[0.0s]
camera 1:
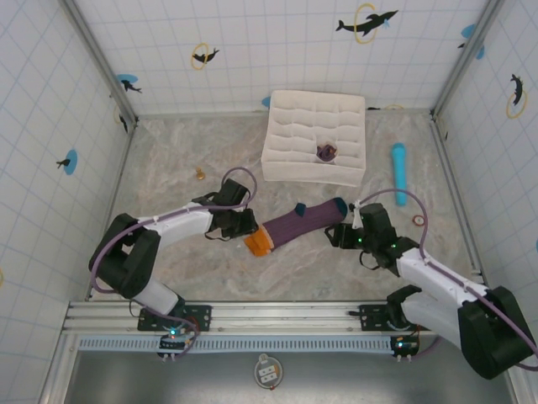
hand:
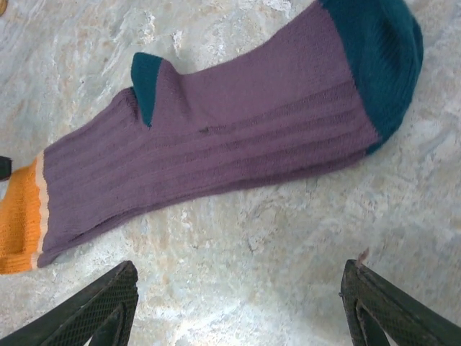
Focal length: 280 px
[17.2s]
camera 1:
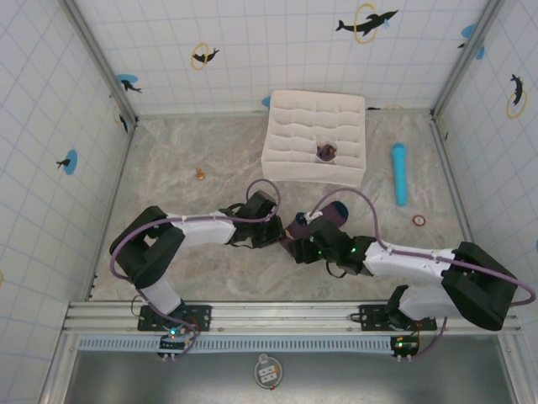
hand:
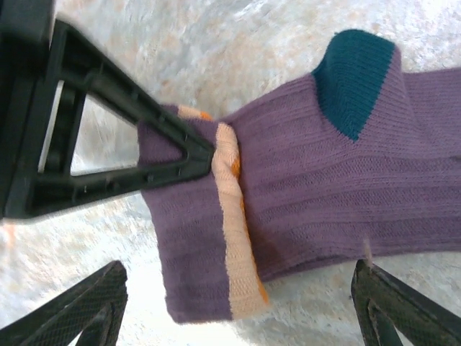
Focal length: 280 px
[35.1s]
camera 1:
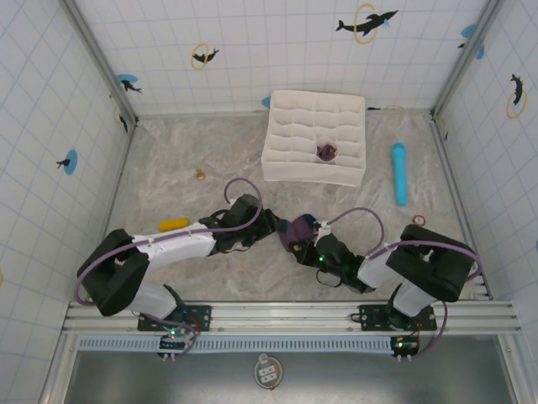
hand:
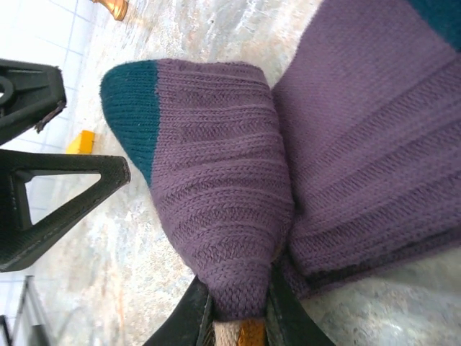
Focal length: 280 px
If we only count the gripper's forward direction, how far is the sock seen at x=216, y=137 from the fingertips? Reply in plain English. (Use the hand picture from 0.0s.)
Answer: The fingertips would draw level with the sock seen at x=216, y=137 after a forward move of 8.1 centimeters.
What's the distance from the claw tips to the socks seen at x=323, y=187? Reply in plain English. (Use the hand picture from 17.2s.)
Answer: Measured at the fingertips, my distance to the socks seen at x=323, y=187 is 5.7 centimeters.
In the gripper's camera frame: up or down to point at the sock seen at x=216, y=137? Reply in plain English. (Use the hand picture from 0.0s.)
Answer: To line up on the sock seen at x=216, y=137, the camera view shows the gripper should go up.
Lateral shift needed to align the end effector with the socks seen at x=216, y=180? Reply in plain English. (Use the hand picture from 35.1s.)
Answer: The left/right gap between the gripper fingers and the socks seen at x=216, y=180 measures 0.7 centimeters to the left.
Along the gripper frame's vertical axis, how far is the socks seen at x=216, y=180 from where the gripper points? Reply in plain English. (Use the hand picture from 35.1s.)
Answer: The vertical component of the socks seen at x=216, y=180's offset from the gripper axis, in the wrist image, is 3.5 centimeters up.
